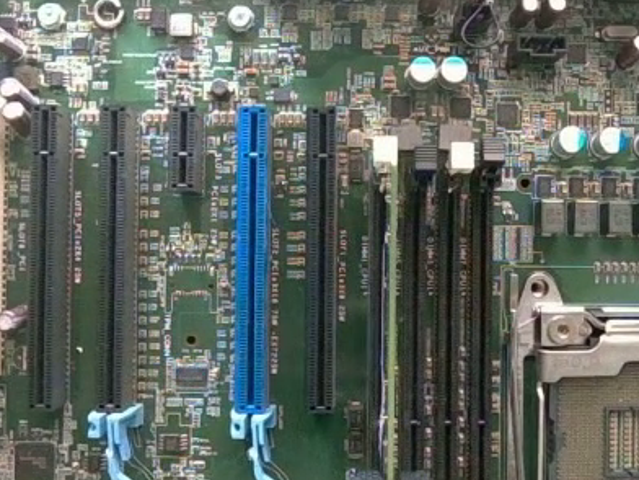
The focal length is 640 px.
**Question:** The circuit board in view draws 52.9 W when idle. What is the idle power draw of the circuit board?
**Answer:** The circuit board draws 52.9 W when idle.

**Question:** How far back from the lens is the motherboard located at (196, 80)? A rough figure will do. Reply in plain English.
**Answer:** Approximately 20 cm.

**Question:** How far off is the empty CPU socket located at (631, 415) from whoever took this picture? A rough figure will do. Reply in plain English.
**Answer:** About 19 cm.

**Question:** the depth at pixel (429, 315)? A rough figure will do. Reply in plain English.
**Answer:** Roughly 20 cm.

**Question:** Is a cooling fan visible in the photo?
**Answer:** No, there is no cooling fan visible in the photo.

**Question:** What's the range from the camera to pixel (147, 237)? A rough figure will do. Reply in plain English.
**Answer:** It's roughly 20 cm from the lens.

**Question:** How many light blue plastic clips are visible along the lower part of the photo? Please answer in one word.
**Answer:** Two

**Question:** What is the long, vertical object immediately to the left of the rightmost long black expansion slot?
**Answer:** It is a blue PCIe expansion slot.

